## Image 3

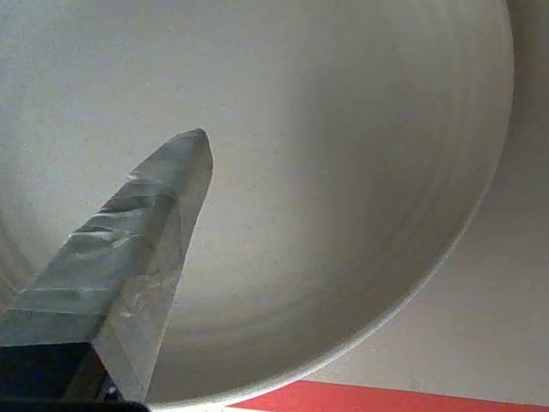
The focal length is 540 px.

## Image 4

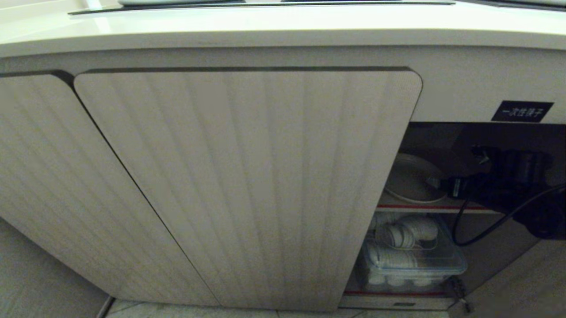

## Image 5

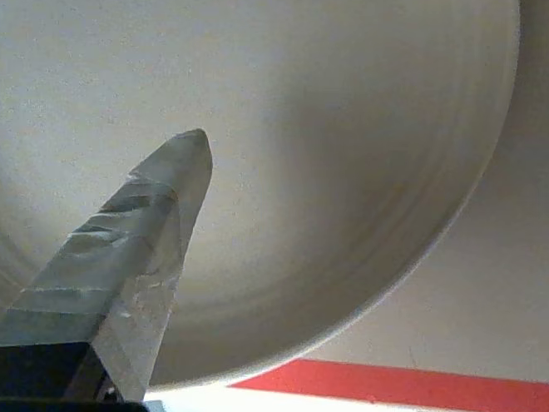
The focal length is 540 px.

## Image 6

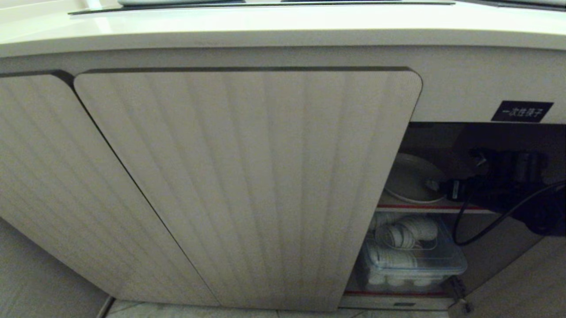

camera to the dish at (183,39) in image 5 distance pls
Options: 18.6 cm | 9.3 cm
18.6 cm
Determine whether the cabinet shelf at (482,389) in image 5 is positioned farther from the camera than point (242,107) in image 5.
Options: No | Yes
No
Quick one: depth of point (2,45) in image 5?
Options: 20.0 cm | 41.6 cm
20.0 cm
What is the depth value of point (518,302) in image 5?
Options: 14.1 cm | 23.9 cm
14.1 cm
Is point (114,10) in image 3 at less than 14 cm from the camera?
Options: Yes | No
No
